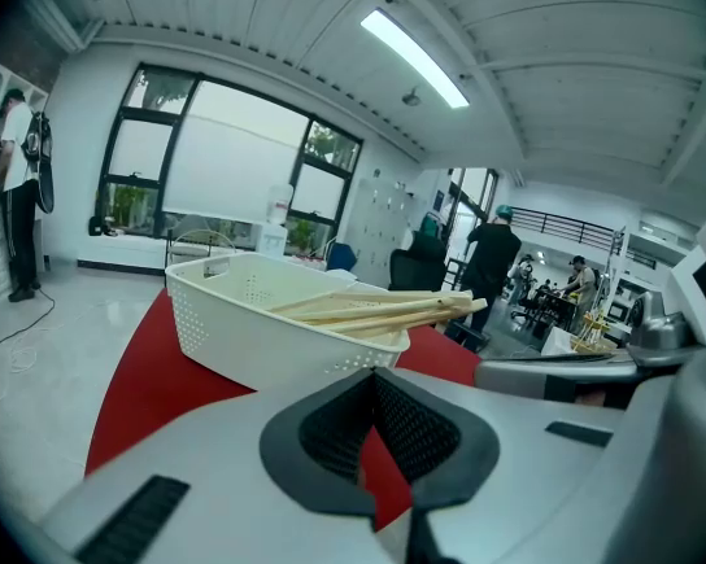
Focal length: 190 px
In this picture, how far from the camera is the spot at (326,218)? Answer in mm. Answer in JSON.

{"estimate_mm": 3185}

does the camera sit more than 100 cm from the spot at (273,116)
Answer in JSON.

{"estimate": true}

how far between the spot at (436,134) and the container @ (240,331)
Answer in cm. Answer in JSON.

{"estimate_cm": 356.3}

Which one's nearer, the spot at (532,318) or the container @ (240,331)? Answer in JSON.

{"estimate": "container @ (240,331)"}

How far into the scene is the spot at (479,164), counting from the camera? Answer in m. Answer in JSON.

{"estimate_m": 2.432}

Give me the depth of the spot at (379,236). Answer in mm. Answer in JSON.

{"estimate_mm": 2936}

